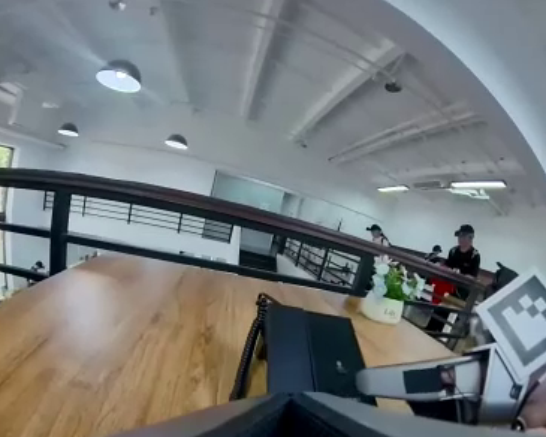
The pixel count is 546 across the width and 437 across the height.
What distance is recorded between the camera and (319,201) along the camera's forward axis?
5517 mm

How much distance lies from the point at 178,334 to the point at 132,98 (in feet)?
19.36

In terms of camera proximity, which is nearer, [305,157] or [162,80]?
[162,80]

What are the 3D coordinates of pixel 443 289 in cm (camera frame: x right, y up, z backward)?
(163.3, -59.4, -176.6)

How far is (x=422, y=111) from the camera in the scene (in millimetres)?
3372

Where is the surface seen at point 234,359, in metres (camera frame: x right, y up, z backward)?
(-0.060, -0.204, -0.286)

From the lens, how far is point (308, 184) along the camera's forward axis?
552.3 cm

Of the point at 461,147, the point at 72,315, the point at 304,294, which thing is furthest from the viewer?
the point at 461,147

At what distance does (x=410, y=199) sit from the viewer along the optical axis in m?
5.69

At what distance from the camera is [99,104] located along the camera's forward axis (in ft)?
14.22

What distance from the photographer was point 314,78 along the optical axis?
378.4 centimetres

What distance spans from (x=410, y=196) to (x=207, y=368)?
6.71m

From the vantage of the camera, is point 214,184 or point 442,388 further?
point 214,184

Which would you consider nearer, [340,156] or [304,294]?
[304,294]

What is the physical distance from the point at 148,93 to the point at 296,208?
13.416ft

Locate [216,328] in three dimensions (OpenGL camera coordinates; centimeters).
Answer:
(-10.4, -19.3, -36.5)

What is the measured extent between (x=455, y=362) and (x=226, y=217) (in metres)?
0.75

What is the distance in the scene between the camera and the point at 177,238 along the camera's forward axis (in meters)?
4.83

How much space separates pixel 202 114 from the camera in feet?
16.53

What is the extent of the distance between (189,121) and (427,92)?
4.50m

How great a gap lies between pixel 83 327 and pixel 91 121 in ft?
19.88

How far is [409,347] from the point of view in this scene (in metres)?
0.45

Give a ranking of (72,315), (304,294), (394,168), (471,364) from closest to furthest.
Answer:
(471,364) < (72,315) < (304,294) < (394,168)
